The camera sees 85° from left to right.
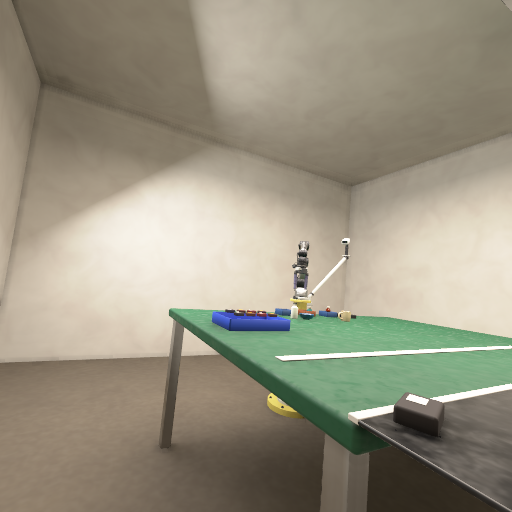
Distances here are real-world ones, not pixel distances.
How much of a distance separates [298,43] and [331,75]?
44.7cm

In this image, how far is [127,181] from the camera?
3.272 metres

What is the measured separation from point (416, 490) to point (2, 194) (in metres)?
3.559

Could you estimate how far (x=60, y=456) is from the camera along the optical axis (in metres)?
1.446

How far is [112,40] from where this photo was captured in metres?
2.301

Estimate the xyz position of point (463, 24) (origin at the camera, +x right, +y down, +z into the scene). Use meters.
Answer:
(1.406, -1.569, 1.896)

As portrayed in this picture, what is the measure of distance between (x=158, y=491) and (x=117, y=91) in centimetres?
342.5

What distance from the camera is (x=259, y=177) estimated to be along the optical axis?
4.112 meters

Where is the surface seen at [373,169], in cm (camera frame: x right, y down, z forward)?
(177.5, -130.7, 422.7)

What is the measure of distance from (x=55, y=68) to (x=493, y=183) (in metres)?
4.690

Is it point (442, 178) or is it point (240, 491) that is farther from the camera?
point (442, 178)

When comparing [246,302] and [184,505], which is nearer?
[184,505]

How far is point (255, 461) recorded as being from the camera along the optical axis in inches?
61.20

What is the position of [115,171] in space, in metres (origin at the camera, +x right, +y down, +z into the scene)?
(-1.615, -0.971, 3.217)

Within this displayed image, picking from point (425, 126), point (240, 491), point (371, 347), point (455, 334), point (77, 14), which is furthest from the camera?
point (425, 126)

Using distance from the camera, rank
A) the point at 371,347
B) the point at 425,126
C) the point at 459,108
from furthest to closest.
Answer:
the point at 425,126 > the point at 459,108 > the point at 371,347

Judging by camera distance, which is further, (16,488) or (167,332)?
(167,332)

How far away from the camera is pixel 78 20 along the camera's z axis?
2.144 meters

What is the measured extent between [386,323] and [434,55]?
6.840 ft

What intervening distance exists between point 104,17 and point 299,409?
2.873 meters

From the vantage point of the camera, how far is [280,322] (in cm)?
124.0

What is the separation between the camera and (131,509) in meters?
1.165

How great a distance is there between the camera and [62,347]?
2.913 metres
